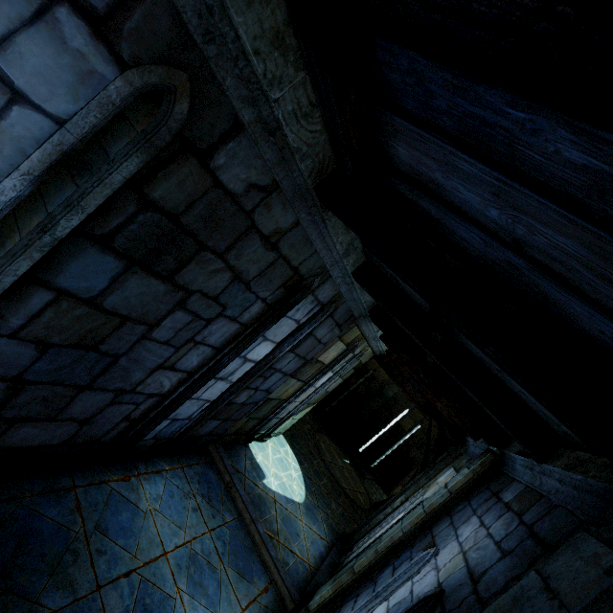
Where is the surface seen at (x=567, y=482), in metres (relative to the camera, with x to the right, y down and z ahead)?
(2.09, 1.41, 2.46)

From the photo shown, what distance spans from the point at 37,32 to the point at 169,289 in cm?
176

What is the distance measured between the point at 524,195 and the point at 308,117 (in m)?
1.56

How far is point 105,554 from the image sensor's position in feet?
10.8

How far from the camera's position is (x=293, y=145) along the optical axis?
2273 millimetres

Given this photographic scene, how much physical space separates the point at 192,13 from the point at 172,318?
230 cm

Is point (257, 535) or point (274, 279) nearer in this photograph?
point (274, 279)

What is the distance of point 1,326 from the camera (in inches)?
82.4

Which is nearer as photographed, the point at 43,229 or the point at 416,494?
the point at 43,229

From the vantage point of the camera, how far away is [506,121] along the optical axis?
109 centimetres

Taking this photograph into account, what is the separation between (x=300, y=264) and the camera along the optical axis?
366cm

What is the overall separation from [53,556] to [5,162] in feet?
11.5

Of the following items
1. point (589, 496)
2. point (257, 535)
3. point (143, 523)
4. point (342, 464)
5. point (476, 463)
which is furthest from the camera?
point (342, 464)

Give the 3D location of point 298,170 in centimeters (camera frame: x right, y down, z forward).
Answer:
(-7, -112, 252)

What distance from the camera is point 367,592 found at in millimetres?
3912

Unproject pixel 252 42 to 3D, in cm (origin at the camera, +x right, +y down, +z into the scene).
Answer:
(-30, -144, 167)

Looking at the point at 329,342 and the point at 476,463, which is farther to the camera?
the point at 329,342

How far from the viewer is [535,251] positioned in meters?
1.43

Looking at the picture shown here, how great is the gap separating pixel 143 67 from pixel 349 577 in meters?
6.20

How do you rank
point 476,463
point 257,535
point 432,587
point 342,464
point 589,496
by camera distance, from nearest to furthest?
point 589,496, point 432,587, point 476,463, point 257,535, point 342,464

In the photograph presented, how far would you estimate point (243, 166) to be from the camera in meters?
2.33

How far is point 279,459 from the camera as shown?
8.26m

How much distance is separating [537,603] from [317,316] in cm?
387
